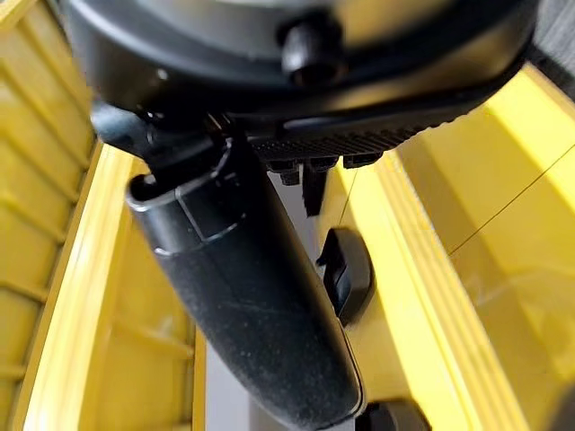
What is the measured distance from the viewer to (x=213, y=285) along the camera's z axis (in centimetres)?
6.4

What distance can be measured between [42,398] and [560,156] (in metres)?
0.836

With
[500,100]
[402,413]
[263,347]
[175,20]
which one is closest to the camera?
[175,20]

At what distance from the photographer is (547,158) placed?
20.36 inches

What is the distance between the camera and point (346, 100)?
55mm

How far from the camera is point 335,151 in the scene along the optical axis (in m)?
0.081

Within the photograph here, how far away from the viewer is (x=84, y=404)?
265 mm

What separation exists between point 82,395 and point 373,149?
352 millimetres

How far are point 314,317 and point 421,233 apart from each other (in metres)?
0.330

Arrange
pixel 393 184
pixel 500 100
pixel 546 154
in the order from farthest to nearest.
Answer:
pixel 500 100 > pixel 546 154 > pixel 393 184

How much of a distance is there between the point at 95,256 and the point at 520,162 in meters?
0.793

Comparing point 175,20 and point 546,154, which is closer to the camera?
point 175,20

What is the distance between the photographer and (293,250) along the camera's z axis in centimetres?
7.0

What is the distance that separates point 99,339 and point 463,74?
38.1 centimetres

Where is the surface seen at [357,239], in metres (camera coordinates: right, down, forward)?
(0.120, 0.026, 0.459)

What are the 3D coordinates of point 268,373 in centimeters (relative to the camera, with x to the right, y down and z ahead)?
(-0.5, 4.1, 7.4)

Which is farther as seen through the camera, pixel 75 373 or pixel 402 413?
pixel 402 413

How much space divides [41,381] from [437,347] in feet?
1.325

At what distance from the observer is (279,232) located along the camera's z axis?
0.218ft

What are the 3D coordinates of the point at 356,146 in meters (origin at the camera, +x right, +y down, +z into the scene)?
(0.020, -0.023, 0.079)

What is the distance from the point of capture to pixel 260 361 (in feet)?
0.237

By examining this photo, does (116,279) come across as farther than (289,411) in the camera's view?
Yes

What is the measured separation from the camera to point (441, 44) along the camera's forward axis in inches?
1.84
